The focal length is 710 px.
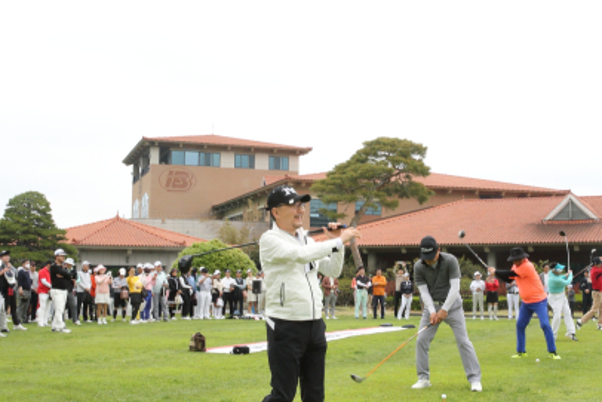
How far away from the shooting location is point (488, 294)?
2693 centimetres

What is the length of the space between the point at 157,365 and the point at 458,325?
5134 millimetres

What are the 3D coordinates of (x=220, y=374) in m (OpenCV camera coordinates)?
(-1.21, 2.61, 10.63)

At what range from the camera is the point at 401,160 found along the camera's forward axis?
4831 centimetres

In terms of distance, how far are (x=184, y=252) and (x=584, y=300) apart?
22.5 meters

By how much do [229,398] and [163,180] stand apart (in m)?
57.2

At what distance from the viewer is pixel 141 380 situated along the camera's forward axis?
9.95m

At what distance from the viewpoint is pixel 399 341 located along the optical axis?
637 inches

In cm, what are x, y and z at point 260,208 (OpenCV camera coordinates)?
(-325, 62, 5708)

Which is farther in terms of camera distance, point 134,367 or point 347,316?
point 347,316

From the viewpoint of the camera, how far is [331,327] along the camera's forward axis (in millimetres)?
21611

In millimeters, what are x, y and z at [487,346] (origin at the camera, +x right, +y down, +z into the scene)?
(4140, 3236, 15444)

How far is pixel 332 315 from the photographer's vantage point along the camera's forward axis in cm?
2709

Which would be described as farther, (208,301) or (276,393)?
(208,301)

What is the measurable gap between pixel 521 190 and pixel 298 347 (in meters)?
56.5

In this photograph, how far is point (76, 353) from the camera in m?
13.2

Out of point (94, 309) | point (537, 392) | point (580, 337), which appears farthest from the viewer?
point (94, 309)

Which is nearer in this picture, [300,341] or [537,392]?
[300,341]

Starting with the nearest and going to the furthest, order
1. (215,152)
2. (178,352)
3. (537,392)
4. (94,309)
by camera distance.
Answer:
1. (537,392)
2. (178,352)
3. (94,309)
4. (215,152)

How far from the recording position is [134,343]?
1558cm

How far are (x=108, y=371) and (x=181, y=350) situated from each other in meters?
3.37

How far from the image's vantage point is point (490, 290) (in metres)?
26.3

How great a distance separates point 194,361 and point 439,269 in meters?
5.06
